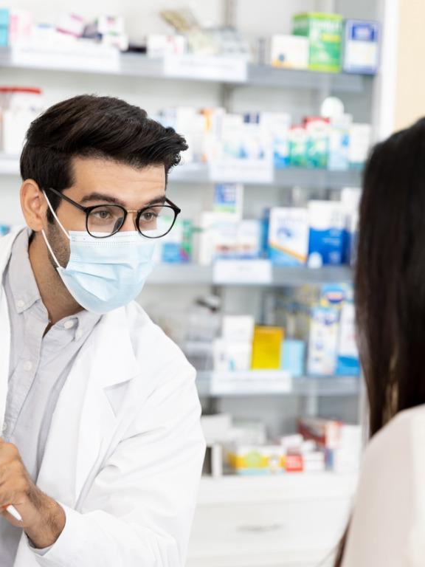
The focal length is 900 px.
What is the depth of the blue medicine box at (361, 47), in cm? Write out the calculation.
Opposite edges: (360, 20), (361, 74)
Physical span ≈ 21.3 cm
Apparent span = √((361 - 360)² + (74 - 20)²) = 54 px
Depth = focal length × physical span / apparent span = 900 × 21.3 / 54 = 355.0 cm
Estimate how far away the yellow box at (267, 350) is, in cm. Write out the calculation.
Opposite edges: (267, 325), (267, 370)
Physical span ≈ 17.6 cm
Apparent span = 370 - 325 = 45 px
Depth = focal length × physical span / apparent span = 900 × 17.6 / 45 = 352.0 cm
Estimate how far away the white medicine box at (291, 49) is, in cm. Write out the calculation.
Opposite edges: (269, 51), (309, 51)
Physical span ≈ 15.5 cm
Apparent span = 309 - 269 = 40 px
Depth = focal length × physical span / apparent span = 900 × 15.5 / 40 = 348.8 cm
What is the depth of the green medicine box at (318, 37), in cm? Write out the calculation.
Opposite edges: (317, 12), (318, 71)
Physical span ≈ 23.4 cm
Apparent span = √((318 - 317)² + (71 - 12)²) = 59 px
Depth = focal length × physical span / apparent span = 900 × 23.4 / 59 = 356.9 cm
